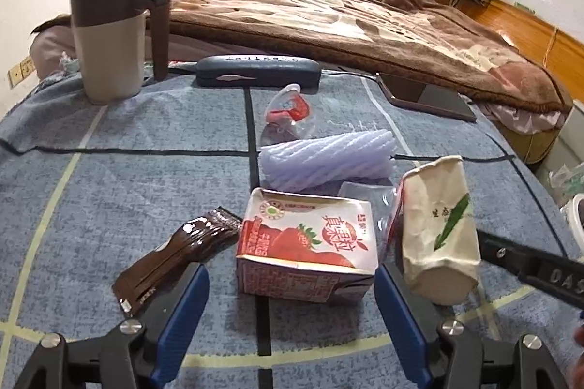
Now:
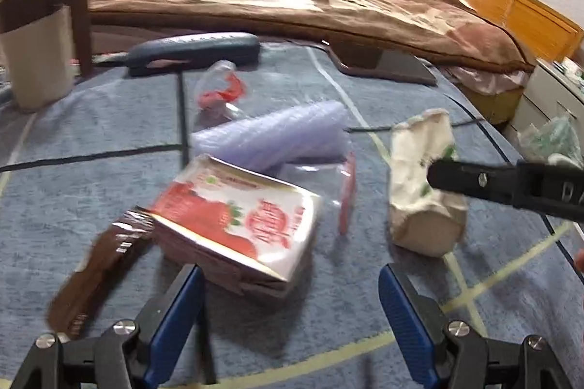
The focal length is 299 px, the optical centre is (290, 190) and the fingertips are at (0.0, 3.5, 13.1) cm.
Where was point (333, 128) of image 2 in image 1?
[382, 154]
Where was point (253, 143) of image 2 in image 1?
[316, 160]
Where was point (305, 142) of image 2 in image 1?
[358, 163]
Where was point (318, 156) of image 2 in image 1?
[368, 176]
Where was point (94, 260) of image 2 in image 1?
[173, 243]
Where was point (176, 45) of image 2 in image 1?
[244, 62]
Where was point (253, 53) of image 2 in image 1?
[314, 79]
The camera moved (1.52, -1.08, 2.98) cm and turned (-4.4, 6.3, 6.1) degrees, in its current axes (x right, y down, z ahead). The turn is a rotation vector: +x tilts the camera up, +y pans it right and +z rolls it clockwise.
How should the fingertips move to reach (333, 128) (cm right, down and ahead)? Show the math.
Same point in image 1: (382, 154)
Lens distortion: too large to triangulate
Estimated depth ≈ 20.3 cm
Right of the camera = (x - centre x) · depth / focal length = (333 - 290) · 20.3 / 299 = 2.9 cm
Down from the camera = (y - centre y) · depth / focal length = (128 - 190) · 20.3 / 299 = -4.2 cm
From the fingertips = (right, down, depth) - fingertips = (2.9, -4.2, 20.3) - (0.0, 3.5, 13.1) = (2.9, -7.7, 7.2) cm
If I closed now, would that point be between the fingertips? no
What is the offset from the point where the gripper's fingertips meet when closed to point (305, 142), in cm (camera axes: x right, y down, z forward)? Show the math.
Same point in image 1: (358, 163)
Lens distortion: too large to triangulate
Estimated depth ≈ 19.4 cm
Right of the camera = (x - centre x) · depth / focal length = (305 - 290) · 19.4 / 299 = 1.0 cm
Down from the camera = (y - centre y) · depth / focal length = (142 - 190) · 19.4 / 299 = -3.1 cm
From the fingertips = (right, down, depth) - fingertips = (1.0, -3.1, 19.4) - (0.0, 3.5, 13.1) = (1.0, -6.6, 6.3) cm
If I closed now, would that point be between the fingertips? no
